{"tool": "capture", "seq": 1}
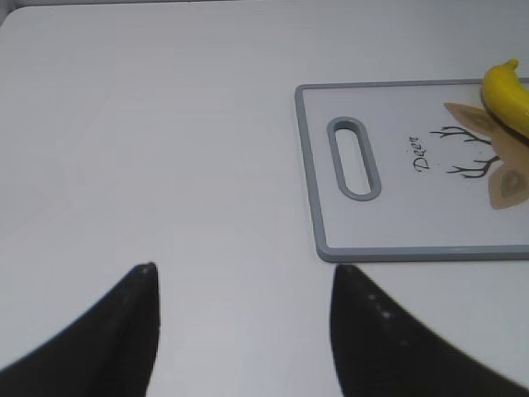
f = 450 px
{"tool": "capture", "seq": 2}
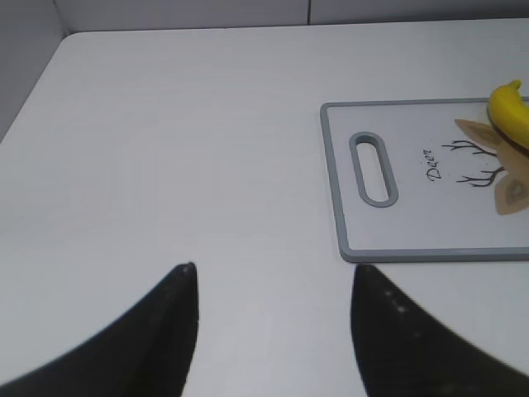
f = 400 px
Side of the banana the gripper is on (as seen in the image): left
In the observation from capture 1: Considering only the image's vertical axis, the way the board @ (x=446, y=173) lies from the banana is down.
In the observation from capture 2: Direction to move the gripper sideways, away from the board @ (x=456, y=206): left.
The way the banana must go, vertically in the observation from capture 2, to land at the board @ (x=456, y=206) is down.
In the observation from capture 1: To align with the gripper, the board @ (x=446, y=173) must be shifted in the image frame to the left.
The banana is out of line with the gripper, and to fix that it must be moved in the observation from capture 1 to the left.
